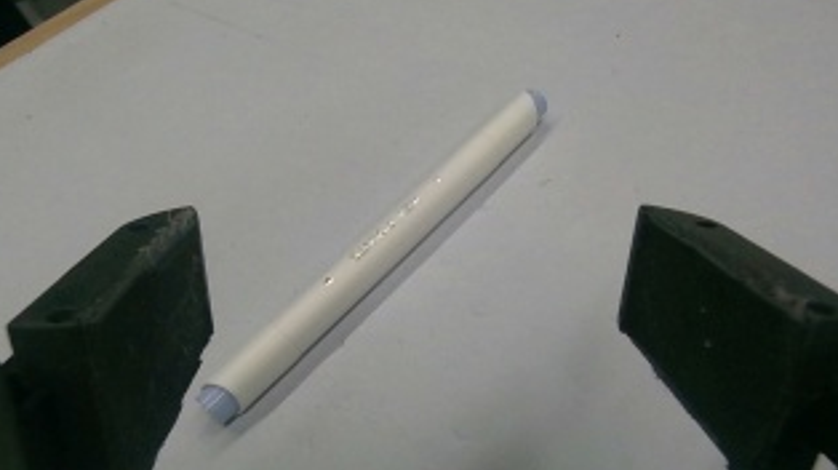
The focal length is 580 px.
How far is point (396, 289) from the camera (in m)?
0.175
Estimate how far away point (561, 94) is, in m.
0.212
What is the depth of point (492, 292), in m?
0.166
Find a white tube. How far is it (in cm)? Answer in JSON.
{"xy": [289, 335], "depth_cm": 16.0}
